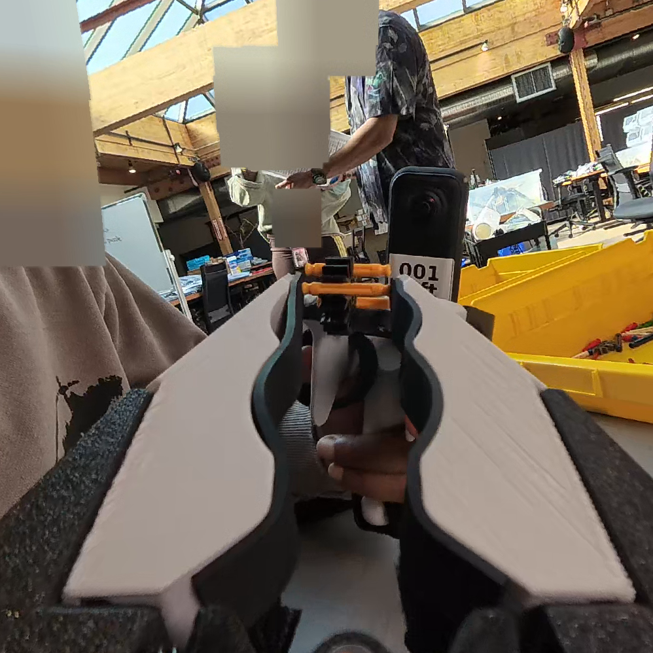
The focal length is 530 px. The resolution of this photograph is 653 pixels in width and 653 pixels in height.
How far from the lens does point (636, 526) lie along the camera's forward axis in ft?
0.23

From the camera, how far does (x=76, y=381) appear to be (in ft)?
1.17

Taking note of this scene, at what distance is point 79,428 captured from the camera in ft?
1.14

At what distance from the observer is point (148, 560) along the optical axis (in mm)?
67

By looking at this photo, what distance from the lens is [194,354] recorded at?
105mm

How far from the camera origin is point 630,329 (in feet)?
1.90

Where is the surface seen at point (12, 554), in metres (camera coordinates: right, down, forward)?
(-0.040, 0.029, 0.068)

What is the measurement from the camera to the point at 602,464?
0.256ft

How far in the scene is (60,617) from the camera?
0.200 ft

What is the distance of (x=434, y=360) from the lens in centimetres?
10.2
